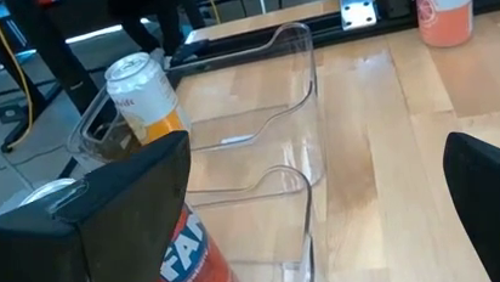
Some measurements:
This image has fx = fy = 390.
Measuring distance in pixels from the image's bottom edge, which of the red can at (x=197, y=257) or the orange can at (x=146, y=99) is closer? The red can.
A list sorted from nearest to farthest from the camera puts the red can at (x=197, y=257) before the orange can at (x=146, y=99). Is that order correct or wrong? Correct.
